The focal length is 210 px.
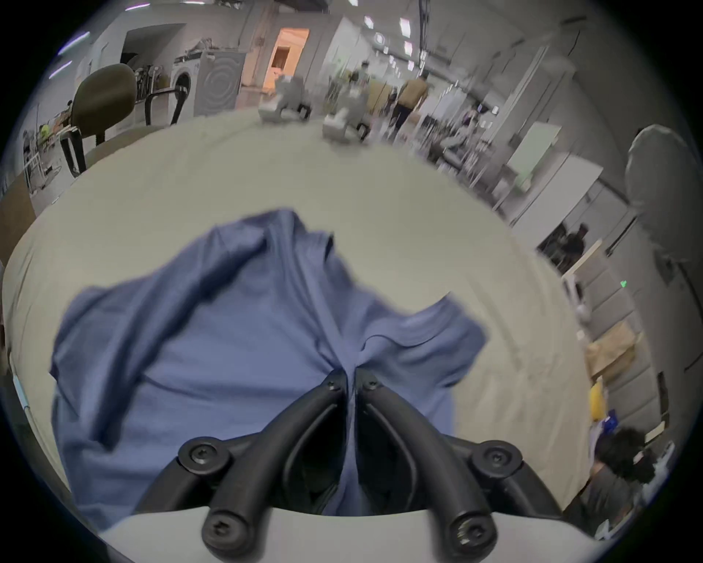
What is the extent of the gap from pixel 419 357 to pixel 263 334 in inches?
5.18

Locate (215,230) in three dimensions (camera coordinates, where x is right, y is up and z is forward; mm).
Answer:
(-129, 50, 168)

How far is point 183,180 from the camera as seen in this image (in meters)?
0.207

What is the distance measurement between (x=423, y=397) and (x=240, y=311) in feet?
0.570

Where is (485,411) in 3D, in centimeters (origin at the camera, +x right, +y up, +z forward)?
(15.2, -14.6, 17.4)

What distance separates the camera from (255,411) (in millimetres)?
118

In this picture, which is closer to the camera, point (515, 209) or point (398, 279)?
point (398, 279)

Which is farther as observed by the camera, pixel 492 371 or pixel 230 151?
pixel 230 151

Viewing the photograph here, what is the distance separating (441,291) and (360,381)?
0.682 feet

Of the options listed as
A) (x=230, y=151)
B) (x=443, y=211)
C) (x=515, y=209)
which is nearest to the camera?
(x=230, y=151)

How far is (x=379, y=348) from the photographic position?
162 mm

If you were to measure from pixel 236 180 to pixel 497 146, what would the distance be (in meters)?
6.226

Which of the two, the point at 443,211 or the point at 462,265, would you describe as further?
the point at 443,211

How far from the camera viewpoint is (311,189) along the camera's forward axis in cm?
28.9

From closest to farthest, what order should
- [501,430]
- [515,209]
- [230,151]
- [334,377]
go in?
1. [334,377]
2. [501,430]
3. [230,151]
4. [515,209]

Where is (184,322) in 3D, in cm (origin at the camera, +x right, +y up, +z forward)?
(-13.4, -3.2, 13.0)

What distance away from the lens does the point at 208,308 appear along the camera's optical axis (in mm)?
145

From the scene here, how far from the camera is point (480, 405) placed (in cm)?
17.7

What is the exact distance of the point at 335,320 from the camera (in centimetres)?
16.9

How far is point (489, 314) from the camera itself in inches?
10.98

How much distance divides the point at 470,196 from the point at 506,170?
3.241 m

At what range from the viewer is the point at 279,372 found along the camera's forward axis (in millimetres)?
135

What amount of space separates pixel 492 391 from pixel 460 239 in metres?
0.303
